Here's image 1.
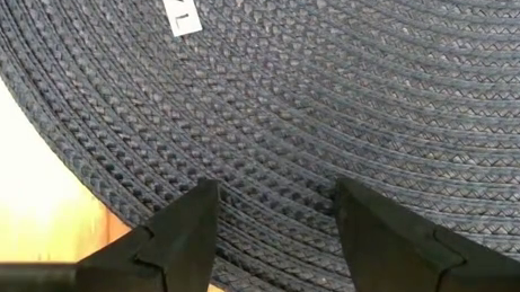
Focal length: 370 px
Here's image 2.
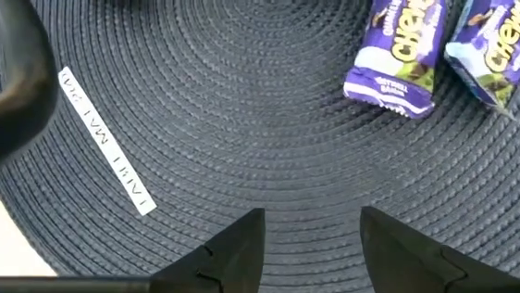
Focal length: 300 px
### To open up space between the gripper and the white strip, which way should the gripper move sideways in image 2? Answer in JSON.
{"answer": "right"}

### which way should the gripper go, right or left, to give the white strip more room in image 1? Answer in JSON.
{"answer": "right"}

